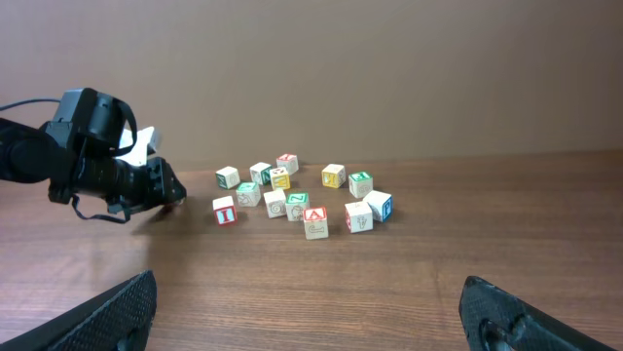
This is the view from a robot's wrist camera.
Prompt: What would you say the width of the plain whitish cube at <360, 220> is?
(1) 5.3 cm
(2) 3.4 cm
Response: 2

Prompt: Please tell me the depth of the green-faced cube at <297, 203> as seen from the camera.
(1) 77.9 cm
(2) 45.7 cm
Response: 2

